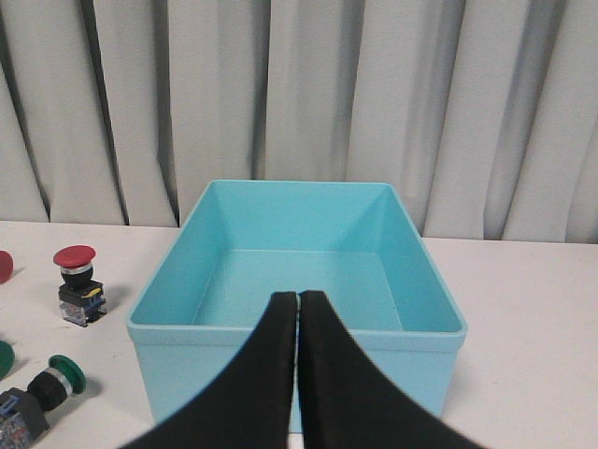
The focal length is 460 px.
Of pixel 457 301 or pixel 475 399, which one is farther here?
pixel 457 301

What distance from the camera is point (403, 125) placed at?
0.600 m

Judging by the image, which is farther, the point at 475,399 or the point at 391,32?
the point at 391,32

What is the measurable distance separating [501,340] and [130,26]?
54.0cm

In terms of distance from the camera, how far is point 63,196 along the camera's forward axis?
66.4cm

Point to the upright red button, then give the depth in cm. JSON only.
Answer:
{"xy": [78, 284], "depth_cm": 46.0}

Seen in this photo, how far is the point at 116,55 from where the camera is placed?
56.1cm

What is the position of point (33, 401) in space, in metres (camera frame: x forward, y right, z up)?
(0.333, -0.194, -0.135)

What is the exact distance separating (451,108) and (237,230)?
0.317m

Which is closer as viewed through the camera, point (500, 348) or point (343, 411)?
point (343, 411)

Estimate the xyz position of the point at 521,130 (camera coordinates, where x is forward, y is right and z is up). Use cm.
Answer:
(61.1, 29.1, 11.1)

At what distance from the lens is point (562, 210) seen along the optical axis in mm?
641

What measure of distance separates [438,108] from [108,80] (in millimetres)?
424

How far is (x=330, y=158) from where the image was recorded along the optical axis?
650mm

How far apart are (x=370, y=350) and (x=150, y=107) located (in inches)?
17.24

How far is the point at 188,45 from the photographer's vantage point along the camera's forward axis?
1.806 ft

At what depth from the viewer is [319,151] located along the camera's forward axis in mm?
639

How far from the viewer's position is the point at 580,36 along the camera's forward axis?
20.64 inches

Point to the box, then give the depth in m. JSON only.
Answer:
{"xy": [239, 297], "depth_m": 0.511}
